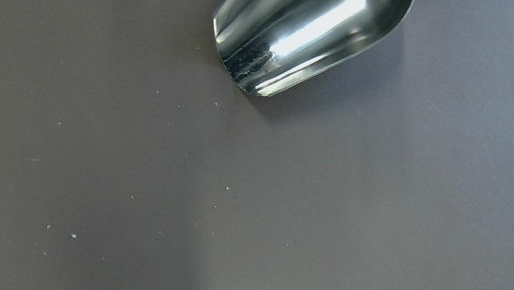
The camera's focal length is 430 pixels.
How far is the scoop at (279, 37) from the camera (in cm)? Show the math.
Real span ≈ 11.6 cm
Edges: (215, 37), (382, 37)
Span in the image = 382 − 215 = 167 px
Distance from the camera = focal length × real span ÷ span in the image = 430 × 11.6 ÷ 167 = 29.9 cm
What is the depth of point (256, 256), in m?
0.32
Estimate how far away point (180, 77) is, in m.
0.31
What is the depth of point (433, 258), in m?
0.33
